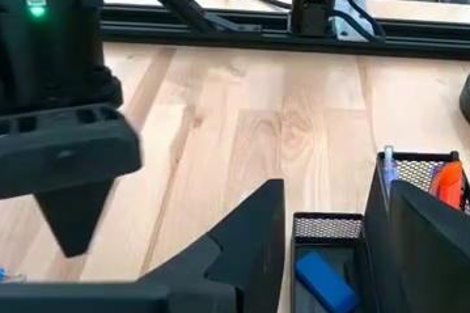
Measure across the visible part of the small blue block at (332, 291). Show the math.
Actual size: about 4.9 cm
Opposite edges: (301, 258), (350, 310)
Apparent size = sqrt((350 - 301)^2 + (310 - 258)^2) = 71 px
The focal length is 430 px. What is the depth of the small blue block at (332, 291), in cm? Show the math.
Depth = focal length * actual size / apparent size = 430 * 4.9 / 71 = 29.7 cm
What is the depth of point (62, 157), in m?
0.154
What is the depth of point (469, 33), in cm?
59.0
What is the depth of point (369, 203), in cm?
29.6
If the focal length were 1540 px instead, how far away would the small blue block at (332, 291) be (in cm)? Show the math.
Depth = focal length * actual size / apparent size = 1540 * 4.9 / 71 = 106.3 cm
